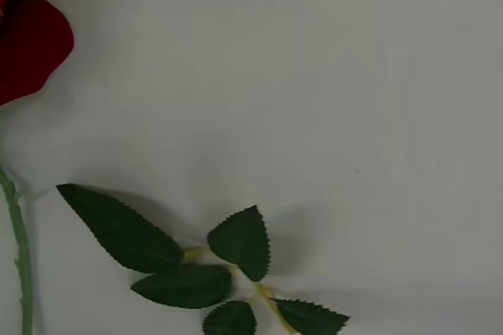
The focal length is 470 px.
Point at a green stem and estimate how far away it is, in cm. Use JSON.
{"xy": [24, 264], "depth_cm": 26.7}
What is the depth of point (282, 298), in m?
0.24
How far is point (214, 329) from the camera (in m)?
0.26
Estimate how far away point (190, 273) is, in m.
0.24
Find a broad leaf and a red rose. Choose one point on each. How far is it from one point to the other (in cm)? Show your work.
Broad leaf: pixel (125, 235), depth ≈ 23.4 cm
Red rose: pixel (30, 39), depth ≈ 19.7 cm
Gap across the image ≈ 9.3 cm
Depth gap = 23.4 − 19.7 = 3.7 cm
Total distance = √(gap across the image² + depth gap²) = √(9.3² + 3.7²) = 10.0 cm
